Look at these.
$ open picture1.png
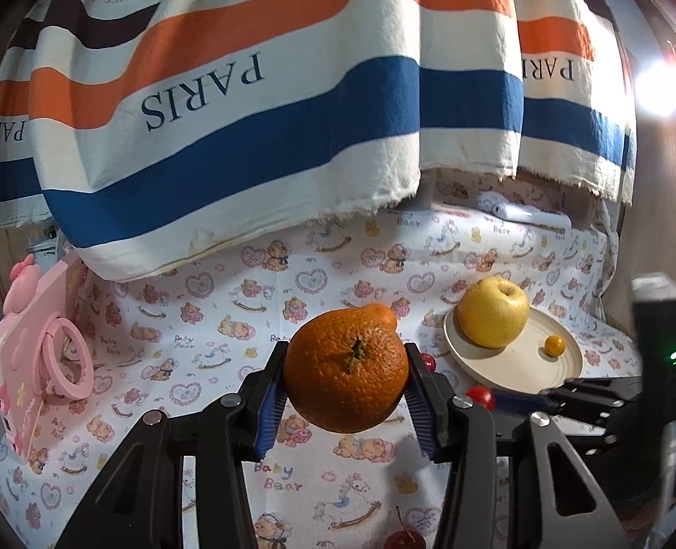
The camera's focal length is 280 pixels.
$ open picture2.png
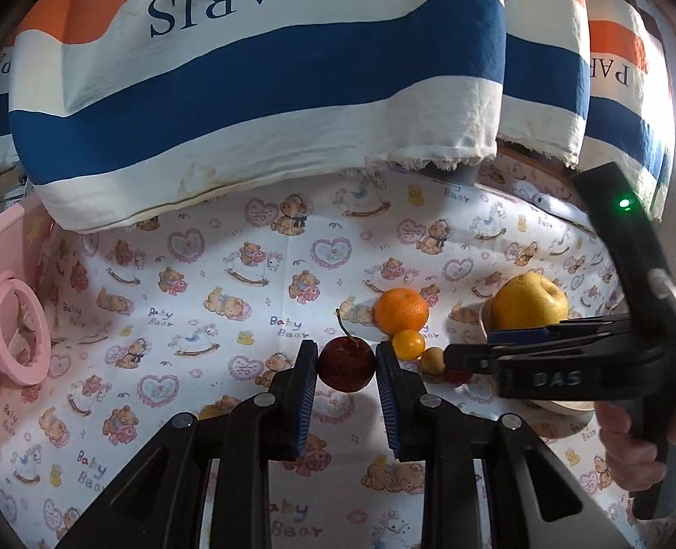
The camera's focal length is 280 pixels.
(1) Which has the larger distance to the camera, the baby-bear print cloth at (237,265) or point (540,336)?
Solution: baby-bear print cloth at (237,265)
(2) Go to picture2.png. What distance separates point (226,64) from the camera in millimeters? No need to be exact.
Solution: 127
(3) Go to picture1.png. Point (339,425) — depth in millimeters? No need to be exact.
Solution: 85
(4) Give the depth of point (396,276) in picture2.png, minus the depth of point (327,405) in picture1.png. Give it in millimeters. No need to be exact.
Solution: 182
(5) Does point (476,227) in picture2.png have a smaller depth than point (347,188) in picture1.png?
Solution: no
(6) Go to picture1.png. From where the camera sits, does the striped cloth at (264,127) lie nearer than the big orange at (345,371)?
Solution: no
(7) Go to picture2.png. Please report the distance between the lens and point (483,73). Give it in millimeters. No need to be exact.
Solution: 103
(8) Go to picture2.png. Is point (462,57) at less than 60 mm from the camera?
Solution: no
